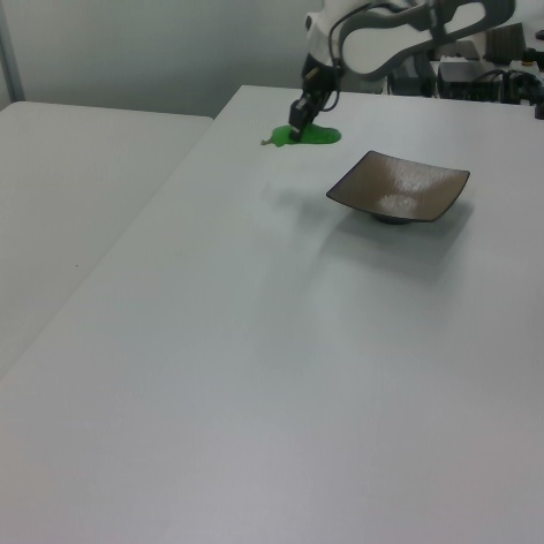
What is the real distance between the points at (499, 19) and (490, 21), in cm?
1.2
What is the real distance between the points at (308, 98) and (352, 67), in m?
0.19
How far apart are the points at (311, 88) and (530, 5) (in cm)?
39.6
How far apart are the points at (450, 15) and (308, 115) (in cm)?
36.6
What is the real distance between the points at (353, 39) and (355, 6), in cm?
10.0
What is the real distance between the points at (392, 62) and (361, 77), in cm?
5.7
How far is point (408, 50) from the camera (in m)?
1.02
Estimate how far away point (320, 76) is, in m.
1.22
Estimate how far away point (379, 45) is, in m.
1.03
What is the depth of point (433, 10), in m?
0.97
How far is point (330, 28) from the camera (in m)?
1.15
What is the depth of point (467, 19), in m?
0.96
